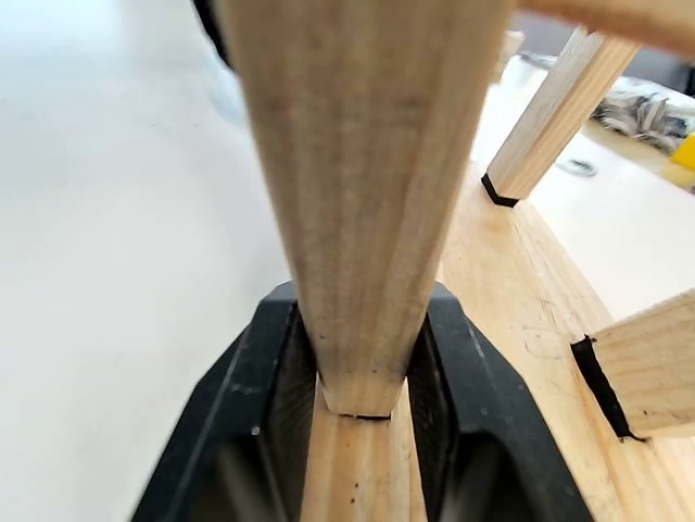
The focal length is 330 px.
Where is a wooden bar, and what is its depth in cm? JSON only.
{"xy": [592, 59], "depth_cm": 17.7}
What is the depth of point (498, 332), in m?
0.14
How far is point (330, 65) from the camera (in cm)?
3.6
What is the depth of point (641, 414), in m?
0.11
